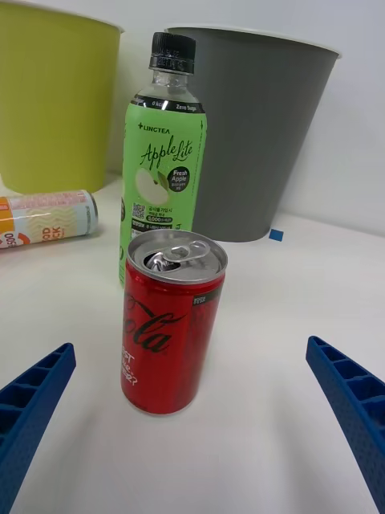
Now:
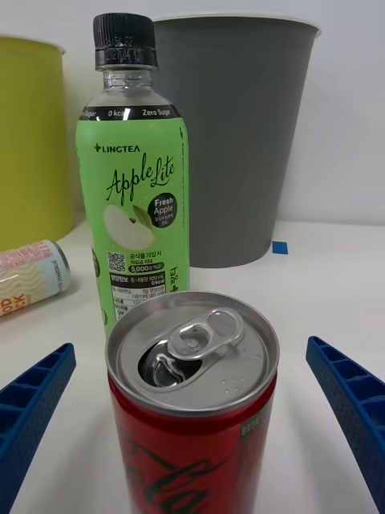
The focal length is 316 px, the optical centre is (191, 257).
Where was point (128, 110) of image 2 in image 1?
[166, 103]
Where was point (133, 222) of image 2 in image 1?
[156, 183]
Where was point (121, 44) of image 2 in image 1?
[170, 55]
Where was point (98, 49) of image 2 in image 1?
[153, 55]
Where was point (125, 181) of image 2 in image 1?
[155, 153]
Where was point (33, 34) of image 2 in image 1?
[98, 8]
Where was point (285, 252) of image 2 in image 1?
[280, 240]
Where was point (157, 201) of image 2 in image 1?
[175, 171]
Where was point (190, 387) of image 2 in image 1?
[170, 273]
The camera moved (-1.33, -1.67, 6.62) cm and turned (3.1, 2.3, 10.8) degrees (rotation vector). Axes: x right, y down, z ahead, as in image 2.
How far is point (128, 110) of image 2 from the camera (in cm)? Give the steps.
Same point in image 1: (166, 103)
Lens distortion: small
Without the rotation = (166, 103) rotated by (-3.1, -2.3, -10.8) degrees = (128, 131)
Disparity in y = 131 - 110 = 21 px
Pixels from centre = 131 - 257 = -126 px
Depth = (focal length × move down - pixels from centre × move ahead) / disparity = (316 × (-1.67) - (-126) × 6.62) / 21 = (-527.72 - (-834.12)) / 21 = 306.4 / 21 = 14.6 cm
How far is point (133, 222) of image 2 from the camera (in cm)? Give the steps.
Same point in image 1: (156, 183)
Lens distortion: small
Without the rotation = (156, 183) rotated by (-3.1, -2.3, -10.8) degrees = (132, 209)
Disparity in y = 209 - 222 = -13 px
Pixels from centre = 209 - 257 = -48 px
Depth = (focal length × move down - pixels from centre × move ahead) / disparity = (316 × (-1.67) - (-48) × 6.62) / (-13) = (-527.72 - (-317.76)) / (-13) = -209.96 / (-13) = 16.2 cm
